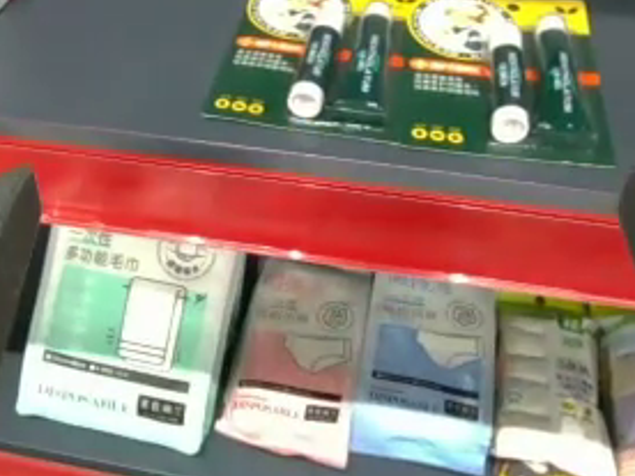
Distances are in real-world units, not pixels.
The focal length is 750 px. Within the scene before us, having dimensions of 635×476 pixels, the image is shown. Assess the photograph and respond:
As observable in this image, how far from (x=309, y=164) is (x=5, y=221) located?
0.743 feet

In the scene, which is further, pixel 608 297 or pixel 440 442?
pixel 440 442

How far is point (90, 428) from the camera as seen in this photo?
0.686m

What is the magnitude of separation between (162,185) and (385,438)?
39.7 centimetres

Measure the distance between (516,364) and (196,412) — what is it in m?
0.285

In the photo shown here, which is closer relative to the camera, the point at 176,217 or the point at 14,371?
the point at 176,217

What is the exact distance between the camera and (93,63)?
370 mm

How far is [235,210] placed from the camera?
1.099ft

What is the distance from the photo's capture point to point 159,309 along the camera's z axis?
26.28 inches

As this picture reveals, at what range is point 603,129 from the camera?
345mm

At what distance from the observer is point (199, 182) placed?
0.332 metres

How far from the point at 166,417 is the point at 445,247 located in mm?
412

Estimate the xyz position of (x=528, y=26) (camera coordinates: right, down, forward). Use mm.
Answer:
(106, -108, 394)

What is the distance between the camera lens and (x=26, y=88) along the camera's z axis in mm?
356

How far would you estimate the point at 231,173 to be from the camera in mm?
329

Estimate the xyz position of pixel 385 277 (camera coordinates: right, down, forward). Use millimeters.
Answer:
(61, 37, 732)

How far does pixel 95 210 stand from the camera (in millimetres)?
348

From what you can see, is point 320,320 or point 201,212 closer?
point 201,212

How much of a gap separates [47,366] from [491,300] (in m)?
0.411

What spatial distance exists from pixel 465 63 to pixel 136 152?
0.164 m

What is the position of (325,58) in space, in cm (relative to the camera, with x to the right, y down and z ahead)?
(0.3, -8.3, 35.2)
